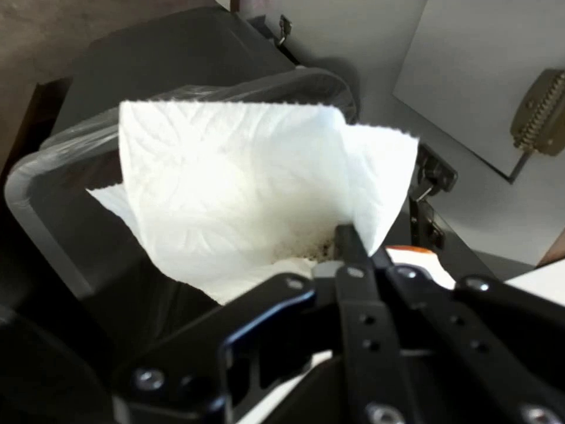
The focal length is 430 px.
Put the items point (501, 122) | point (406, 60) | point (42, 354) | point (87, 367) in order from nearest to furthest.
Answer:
point (501, 122), point (406, 60), point (42, 354), point (87, 367)

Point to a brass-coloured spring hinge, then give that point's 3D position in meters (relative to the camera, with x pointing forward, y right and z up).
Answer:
(553,111), at (0.281, 0.174, 0.065)

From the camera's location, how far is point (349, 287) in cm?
11.9

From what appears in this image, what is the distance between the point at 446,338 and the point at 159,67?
0.651 m

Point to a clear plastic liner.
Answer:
(77,138)

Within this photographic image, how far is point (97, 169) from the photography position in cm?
58.4

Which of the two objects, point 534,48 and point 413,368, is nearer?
point 413,368

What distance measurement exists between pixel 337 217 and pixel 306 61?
0.529m

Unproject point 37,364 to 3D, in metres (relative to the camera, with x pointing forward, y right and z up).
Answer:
(0.608, -0.348, -0.218)

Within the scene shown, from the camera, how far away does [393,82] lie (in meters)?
0.433

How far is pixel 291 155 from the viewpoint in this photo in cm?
16.5

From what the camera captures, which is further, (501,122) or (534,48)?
(501,122)

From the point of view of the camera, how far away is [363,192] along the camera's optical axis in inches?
6.46

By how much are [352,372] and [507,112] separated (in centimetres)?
29.4

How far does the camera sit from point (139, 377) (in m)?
0.086

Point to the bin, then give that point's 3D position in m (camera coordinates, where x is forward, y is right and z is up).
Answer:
(53, 247), at (0.496, -0.266, -0.041)

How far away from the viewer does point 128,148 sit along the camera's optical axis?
0.559 ft

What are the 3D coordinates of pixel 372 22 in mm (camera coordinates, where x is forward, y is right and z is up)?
(468, 96, 205)

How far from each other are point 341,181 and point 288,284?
0.192 feet

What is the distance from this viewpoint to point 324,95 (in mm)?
491
